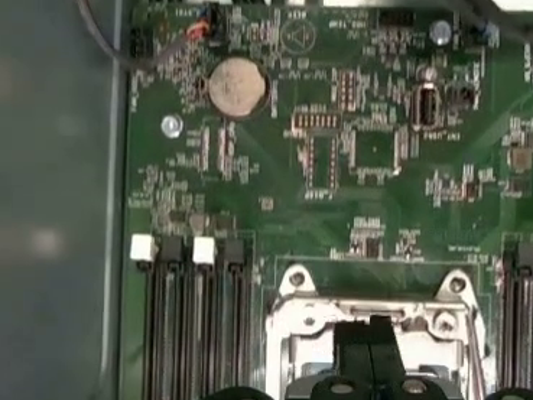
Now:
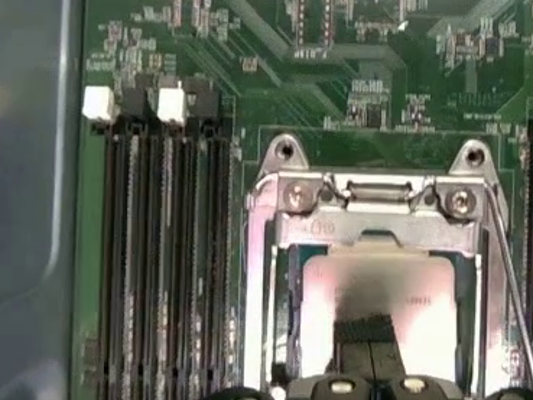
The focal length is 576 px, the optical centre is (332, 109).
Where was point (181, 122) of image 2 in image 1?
[211, 263]
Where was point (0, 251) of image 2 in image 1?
[66, 381]
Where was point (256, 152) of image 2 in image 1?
[273, 278]
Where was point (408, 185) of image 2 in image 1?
[400, 310]
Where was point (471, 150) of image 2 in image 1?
[454, 279]
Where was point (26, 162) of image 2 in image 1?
[83, 300]
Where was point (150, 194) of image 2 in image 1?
[184, 315]
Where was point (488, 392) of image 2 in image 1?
out of view
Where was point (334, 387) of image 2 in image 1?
on the gripper
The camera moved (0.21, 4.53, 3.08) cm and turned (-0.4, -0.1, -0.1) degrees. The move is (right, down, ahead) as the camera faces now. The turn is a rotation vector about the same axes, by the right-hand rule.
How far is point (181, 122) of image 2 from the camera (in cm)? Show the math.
In image 1: (211, 263)
Lens distortion: small
Corrected for the turn = (211, 263) rotated by (0.4, 0.1, 0.1) degrees = (212, 258)
Shift in y = 258 − 122 = 136 px
Pixels from centre = 258 − 109 = 149 px
Depth = (focal length × move down − pixels from centre × move ahead) ÷ shift = (576 × 4.53 − 149 × 3.08) ÷ 136 = (2609.28 − 458.92) ÷ 136 = 2150.36 ÷ 136 = 15.8 cm
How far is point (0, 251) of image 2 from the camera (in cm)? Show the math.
In image 1: (66, 381)
Lens distortion: small
Corrected for the turn = (66, 381) rotated by (0.4, 0.1, 0.1) degrees = (68, 375)
Shift in y = 375 − 251 = 124 px
Pixels from centre = 375 − 109 = 266 px
Depth = (focal length × move down − pixels from centre × move ahead) ÷ shift = (576 × 4.53 − 266 × 3.08) ÷ 124 = (2609.28 − 819.28) ÷ 124 = 1790 ÷ 124 = 14.4 cm
